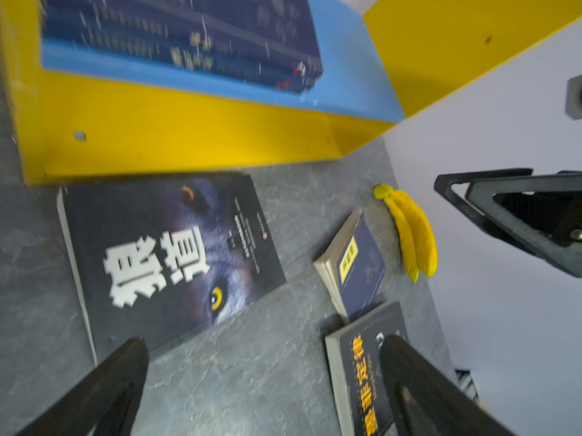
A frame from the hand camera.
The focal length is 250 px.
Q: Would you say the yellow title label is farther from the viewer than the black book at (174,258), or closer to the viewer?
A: farther
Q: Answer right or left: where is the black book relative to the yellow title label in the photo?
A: left
